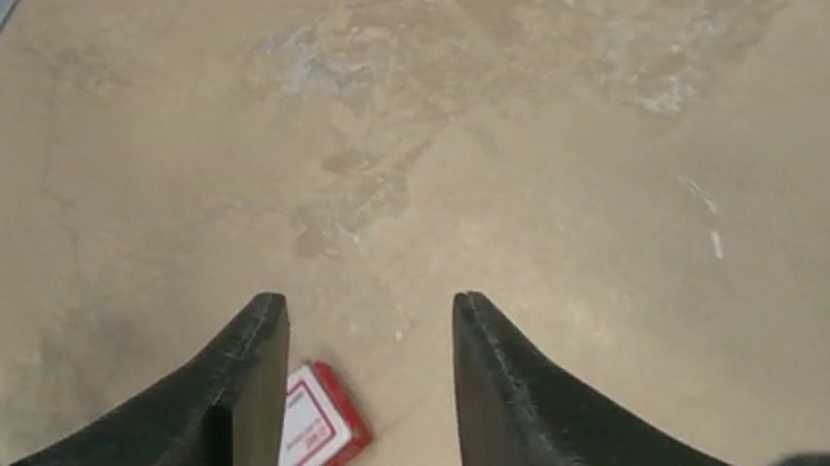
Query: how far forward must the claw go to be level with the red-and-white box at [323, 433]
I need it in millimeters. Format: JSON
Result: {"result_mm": 57}
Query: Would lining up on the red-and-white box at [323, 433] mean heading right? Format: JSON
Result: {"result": false}
